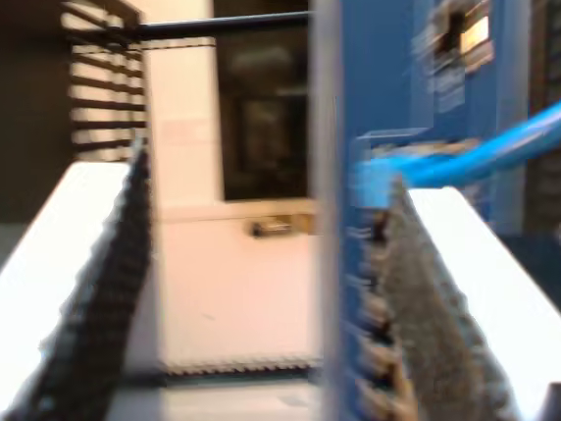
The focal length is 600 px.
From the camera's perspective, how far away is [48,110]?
34.6 centimetres

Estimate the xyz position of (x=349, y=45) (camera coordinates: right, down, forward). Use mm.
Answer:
(18, -42, 151)

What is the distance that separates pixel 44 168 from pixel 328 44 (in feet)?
0.756

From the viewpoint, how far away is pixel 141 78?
0.532 metres

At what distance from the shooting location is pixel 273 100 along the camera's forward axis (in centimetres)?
110.3

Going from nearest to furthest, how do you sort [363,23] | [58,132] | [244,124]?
[363,23] → [58,132] → [244,124]

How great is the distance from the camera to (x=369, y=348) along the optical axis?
170mm

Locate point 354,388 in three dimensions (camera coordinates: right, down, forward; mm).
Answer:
(21, 51, 174)

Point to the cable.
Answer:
(492, 147)

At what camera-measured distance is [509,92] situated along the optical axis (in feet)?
0.501

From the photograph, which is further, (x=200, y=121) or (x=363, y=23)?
(x=200, y=121)

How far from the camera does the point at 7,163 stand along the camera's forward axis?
0.996ft

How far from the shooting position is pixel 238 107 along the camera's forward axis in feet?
3.662

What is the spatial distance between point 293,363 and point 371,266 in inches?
29.43

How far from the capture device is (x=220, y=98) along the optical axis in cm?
111.6

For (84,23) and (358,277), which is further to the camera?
(84,23)

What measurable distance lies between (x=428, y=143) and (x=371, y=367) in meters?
0.065

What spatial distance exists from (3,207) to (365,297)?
21.1cm
